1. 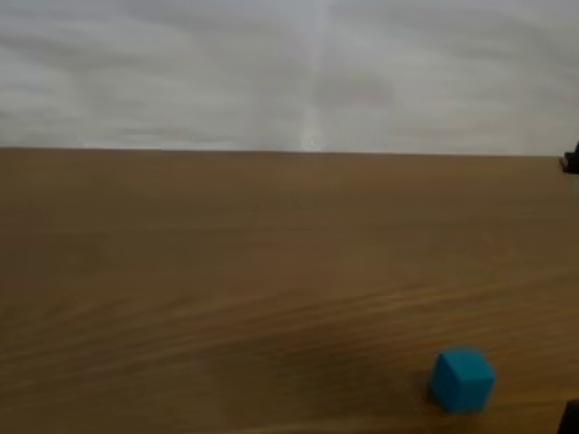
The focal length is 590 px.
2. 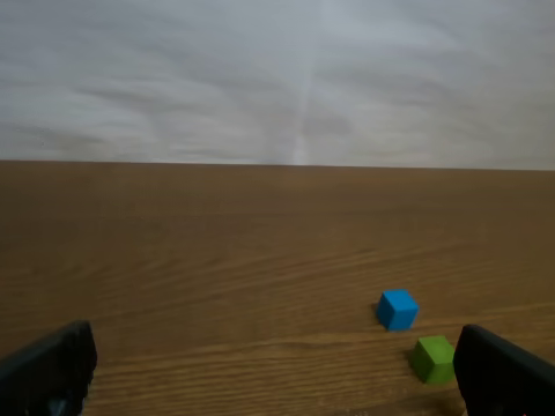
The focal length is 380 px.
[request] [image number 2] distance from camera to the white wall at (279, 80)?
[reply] 60.8 cm
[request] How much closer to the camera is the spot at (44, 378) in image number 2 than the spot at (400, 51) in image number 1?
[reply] 59.1 cm
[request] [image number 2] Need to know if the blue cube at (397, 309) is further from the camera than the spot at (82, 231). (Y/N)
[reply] N
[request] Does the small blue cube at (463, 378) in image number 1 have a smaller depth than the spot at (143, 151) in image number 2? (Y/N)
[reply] Y
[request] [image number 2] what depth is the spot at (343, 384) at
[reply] 30.3 cm
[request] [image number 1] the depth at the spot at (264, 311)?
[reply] 42.2 cm
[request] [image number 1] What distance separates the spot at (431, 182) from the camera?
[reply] 67.7 cm
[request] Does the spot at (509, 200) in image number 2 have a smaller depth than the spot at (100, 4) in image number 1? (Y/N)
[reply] N
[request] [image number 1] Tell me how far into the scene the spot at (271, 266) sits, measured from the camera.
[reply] 47.4 cm
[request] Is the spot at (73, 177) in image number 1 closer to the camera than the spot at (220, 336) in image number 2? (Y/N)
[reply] N
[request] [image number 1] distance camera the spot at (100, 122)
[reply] 60.7 cm
